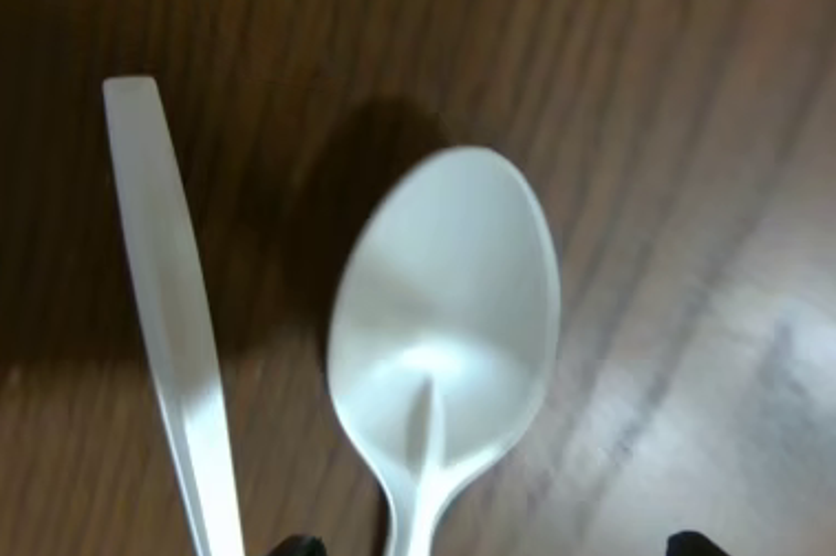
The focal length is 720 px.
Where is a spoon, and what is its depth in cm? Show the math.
Pixel: (166, 270)
Edge pixels: (146, 341), (211, 329)
Size in pixels = √((211 - 146)² + (341 - 329)²) = 66 px
Physical size ≈ 1.2 cm
Distance from the camera = focal length × physical size / size in pixels = 720 × 1.2 / 66 = 13.1 cm
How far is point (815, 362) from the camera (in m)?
0.141
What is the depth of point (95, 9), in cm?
10.9
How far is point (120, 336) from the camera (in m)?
0.126
